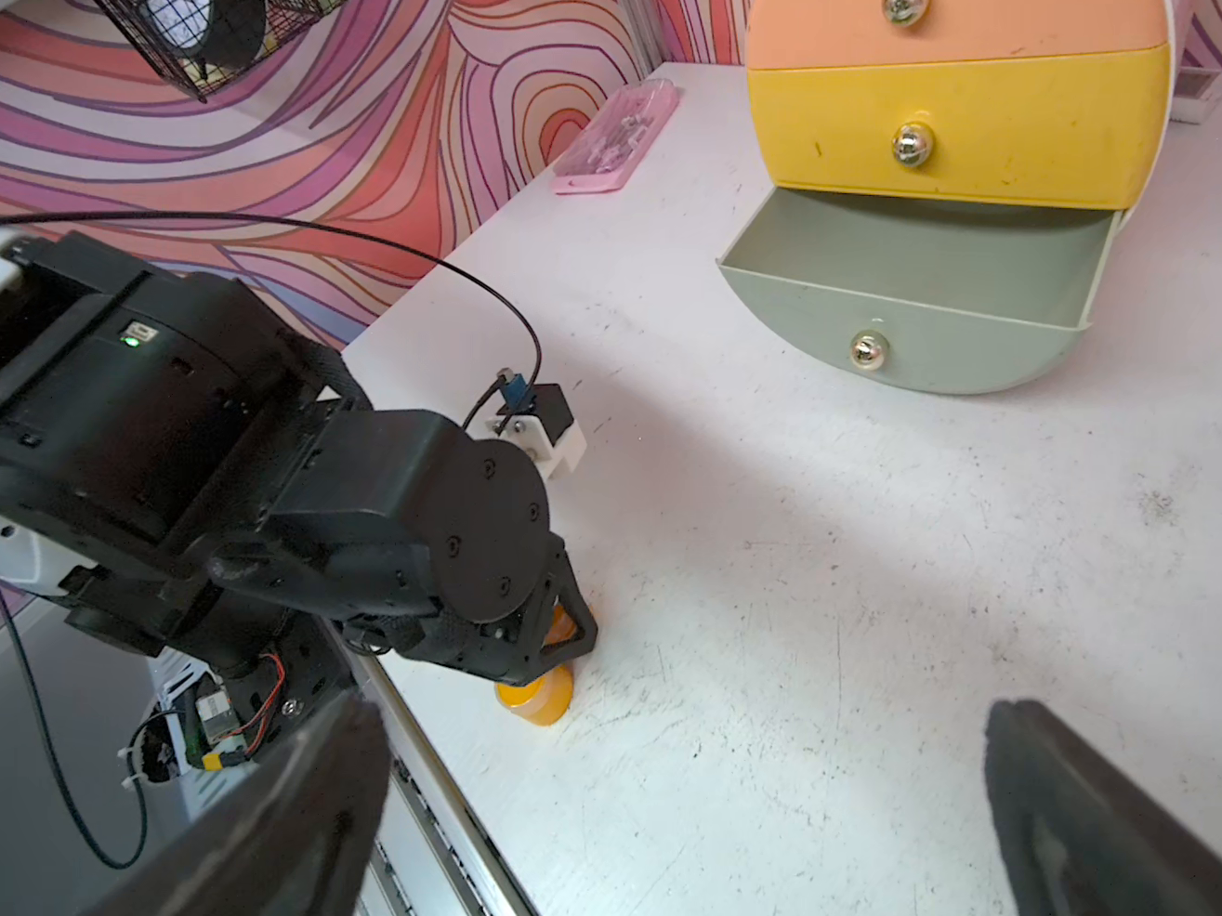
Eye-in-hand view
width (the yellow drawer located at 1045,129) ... 3.0 inches.
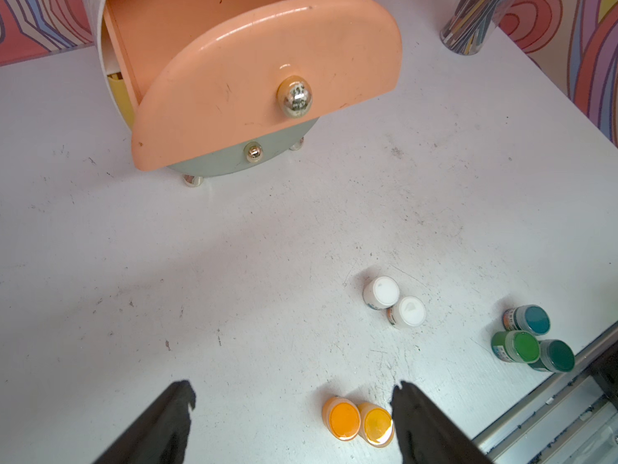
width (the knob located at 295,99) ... 0.8 inches.
